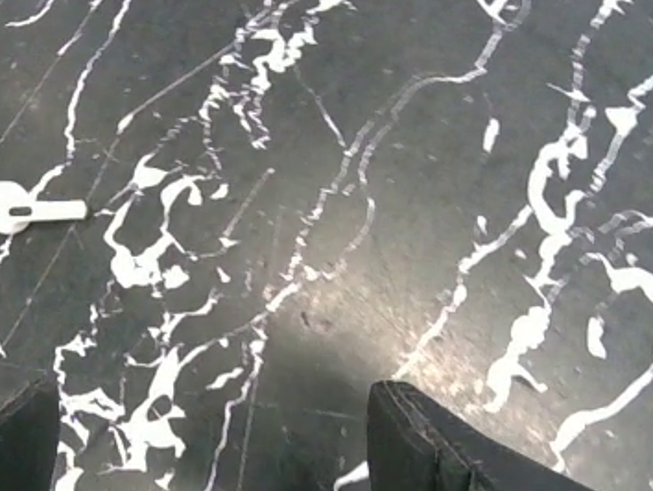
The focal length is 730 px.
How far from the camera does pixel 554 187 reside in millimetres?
232

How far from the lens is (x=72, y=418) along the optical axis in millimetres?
220

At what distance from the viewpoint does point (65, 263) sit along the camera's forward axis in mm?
228

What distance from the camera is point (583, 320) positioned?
0.225 metres

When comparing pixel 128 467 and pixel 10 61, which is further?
pixel 10 61

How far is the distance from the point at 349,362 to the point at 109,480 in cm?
8.4

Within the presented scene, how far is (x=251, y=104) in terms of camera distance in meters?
0.236

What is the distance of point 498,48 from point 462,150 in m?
0.034

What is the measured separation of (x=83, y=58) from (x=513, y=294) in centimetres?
15.7

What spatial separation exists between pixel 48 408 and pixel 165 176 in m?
0.111

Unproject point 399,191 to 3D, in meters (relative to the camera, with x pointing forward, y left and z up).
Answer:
(0.232, -0.022, 0.016)

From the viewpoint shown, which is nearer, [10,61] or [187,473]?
[187,473]

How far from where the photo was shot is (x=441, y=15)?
241 mm

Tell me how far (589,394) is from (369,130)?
0.104m

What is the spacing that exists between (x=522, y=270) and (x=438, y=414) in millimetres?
117

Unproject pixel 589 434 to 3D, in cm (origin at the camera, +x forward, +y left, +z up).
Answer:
(22.0, -7.8, -5.6)

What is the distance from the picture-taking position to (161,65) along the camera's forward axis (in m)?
0.238

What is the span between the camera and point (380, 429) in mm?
133

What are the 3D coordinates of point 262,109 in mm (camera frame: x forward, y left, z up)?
(236, 21, 43)

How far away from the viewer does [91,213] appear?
231mm
